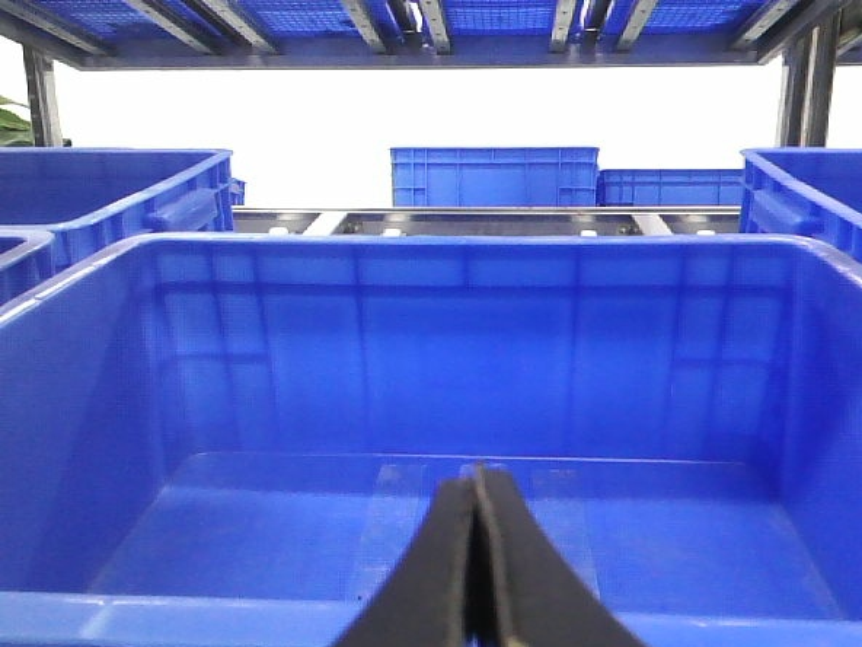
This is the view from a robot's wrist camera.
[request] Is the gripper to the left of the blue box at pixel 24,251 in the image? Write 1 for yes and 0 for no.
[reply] 0
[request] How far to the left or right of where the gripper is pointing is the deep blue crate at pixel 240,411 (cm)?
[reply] 16 cm to the left
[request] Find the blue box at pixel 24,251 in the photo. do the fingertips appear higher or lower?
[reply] lower
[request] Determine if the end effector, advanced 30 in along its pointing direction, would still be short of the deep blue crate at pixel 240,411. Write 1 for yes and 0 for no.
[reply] 0
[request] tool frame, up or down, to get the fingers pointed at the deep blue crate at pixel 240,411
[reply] down
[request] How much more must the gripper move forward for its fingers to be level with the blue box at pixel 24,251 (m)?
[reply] 0.32 m
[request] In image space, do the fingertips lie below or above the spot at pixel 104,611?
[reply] above
